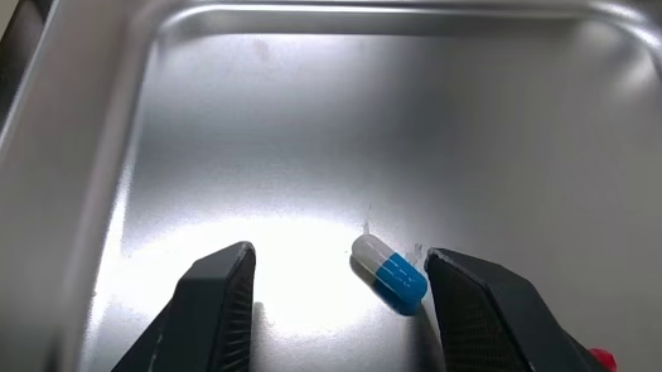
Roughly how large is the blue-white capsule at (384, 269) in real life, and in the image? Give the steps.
Physical size ≈ 1.9 cm
Edges: (354, 242), (420, 300)
Size in the image = √((420 - 354)² + (300 - 242)²) = 88 px
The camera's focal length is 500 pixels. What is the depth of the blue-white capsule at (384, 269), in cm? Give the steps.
Depth = focal length · physical size / size in the image = 500 · 1.9 / 88 = 10.8 cm
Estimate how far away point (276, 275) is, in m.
0.111
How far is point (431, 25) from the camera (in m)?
0.153
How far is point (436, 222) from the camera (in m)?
0.118
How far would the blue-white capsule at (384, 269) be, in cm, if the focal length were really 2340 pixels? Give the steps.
Depth = focal length · physical size / size in the image = 2340 · 1.9 / 88 = 50.5 cm
